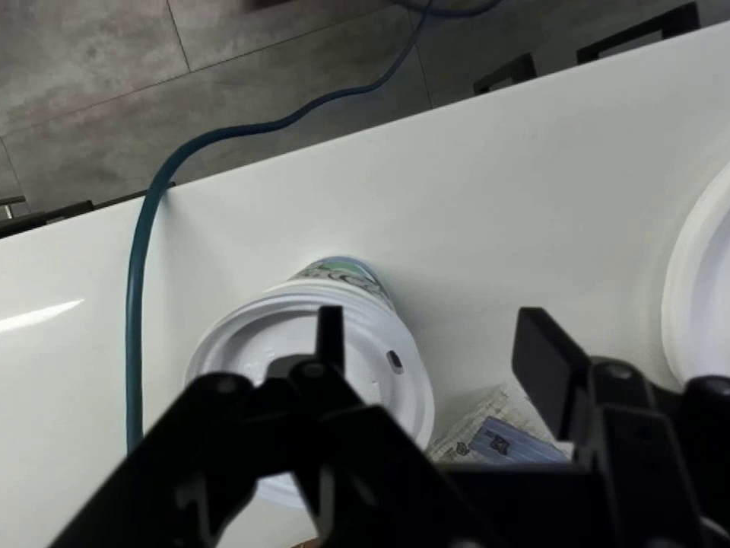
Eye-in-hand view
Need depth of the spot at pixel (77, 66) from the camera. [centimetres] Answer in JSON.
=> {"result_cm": 119.0}
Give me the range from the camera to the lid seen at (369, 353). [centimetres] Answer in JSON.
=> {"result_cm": 21.4}
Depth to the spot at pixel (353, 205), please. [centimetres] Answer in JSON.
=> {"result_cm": 33.0}
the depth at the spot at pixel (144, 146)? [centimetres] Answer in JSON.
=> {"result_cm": 123.6}
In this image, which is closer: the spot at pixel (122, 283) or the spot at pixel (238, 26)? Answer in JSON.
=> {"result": "spot at pixel (122, 283)"}
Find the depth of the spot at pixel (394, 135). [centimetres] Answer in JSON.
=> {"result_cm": 32.0}
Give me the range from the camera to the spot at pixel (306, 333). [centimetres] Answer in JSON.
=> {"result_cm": 21.3}
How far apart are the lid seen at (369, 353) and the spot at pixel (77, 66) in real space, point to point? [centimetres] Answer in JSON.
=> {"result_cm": 126.1}
